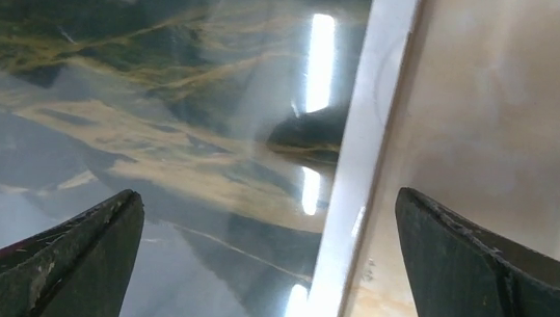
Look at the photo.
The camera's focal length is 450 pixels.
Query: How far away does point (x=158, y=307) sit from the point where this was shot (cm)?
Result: It's roughly 23.5 cm from the lens.
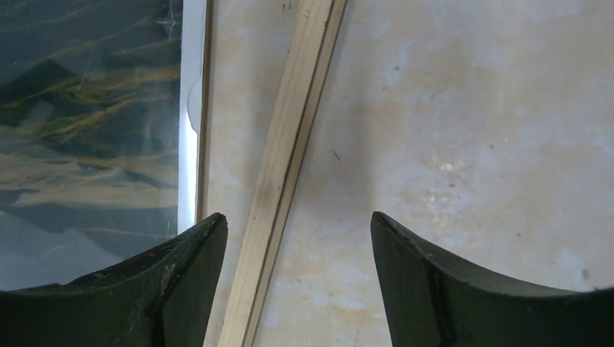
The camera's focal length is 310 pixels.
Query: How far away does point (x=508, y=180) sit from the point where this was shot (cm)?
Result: It's roughly 17.0 cm from the lens.
